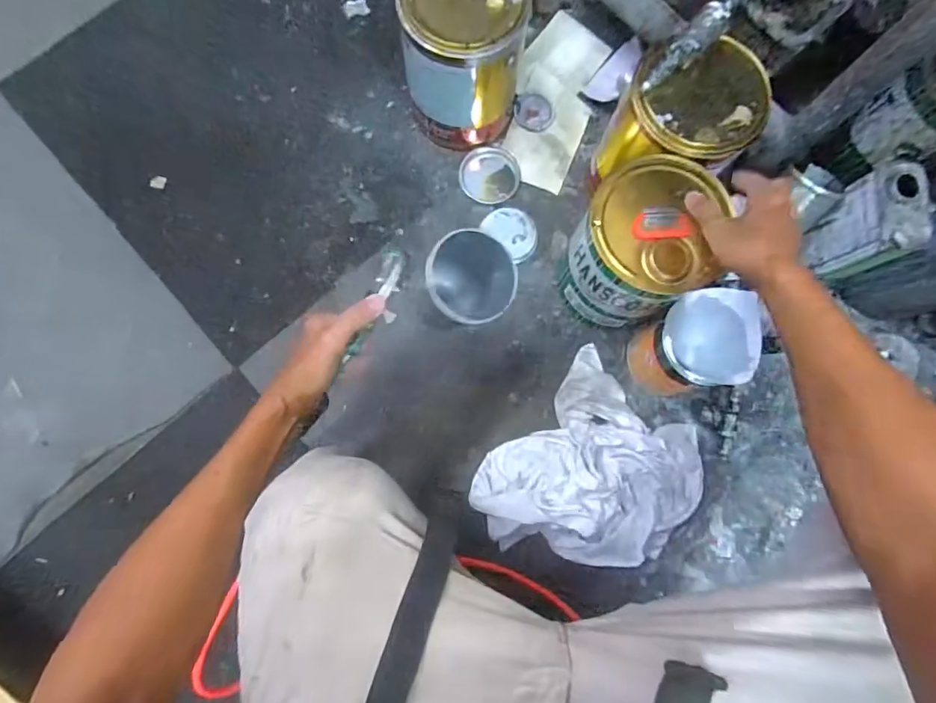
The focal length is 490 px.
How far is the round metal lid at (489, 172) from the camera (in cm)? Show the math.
Edge pixels: (458, 175), (521, 175)
True size ≈ 10.0 cm
Size in pixels = 521 − 458 = 63 px
Depth = focal length × true size ÷ size in pixels = 490 × 10.0 ÷ 63 = 77.8 cm
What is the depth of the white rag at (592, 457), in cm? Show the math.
Edge pixels: (621, 386), (491, 539)
True size ≈ 27.2 cm
Size in pixels = √((621 − 491)² + (539 − 386)²) = 201 px
Depth = focal length × true size ÷ size in pixels = 490 × 27.2 ÷ 201 = 66.3 cm
